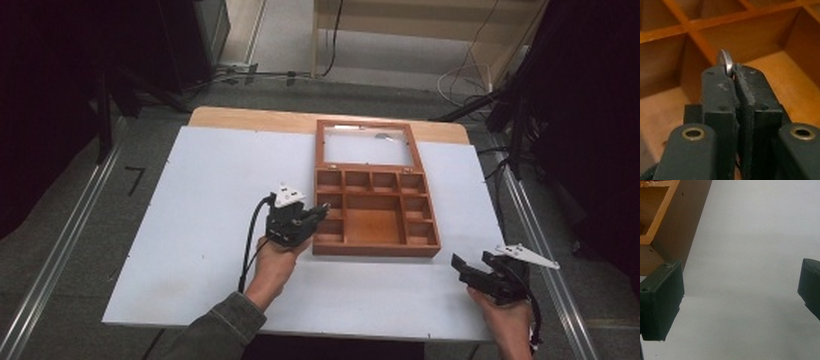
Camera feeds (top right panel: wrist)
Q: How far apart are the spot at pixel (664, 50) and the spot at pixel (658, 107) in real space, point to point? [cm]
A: about 4.2 cm
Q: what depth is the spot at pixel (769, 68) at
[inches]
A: about 10.8 in
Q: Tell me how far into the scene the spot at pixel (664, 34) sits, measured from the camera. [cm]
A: about 18.0 cm
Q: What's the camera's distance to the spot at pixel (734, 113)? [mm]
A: about 79 mm
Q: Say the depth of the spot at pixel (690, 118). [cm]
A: about 8.9 cm
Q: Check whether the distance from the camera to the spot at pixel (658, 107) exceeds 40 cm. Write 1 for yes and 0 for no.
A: 0
